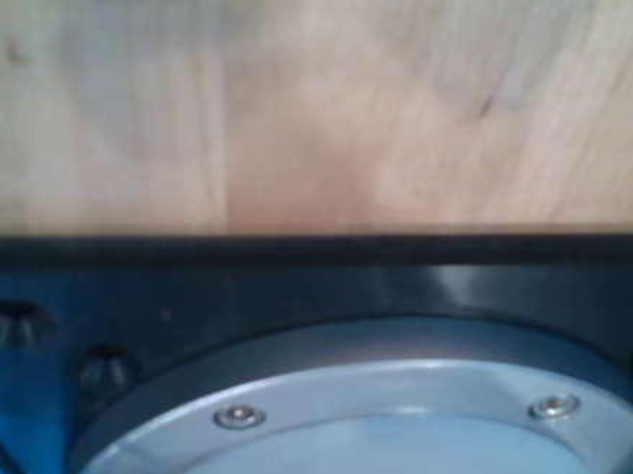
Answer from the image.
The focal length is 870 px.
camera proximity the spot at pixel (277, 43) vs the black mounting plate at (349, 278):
the spot at pixel (277, 43)
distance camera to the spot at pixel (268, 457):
5.6 inches
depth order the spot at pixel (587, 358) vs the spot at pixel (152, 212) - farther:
the spot at pixel (587, 358)
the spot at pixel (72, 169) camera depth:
4.5 inches
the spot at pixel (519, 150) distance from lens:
4.7 inches
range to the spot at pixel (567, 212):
5.2 inches
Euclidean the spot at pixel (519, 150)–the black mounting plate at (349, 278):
1.2 inches
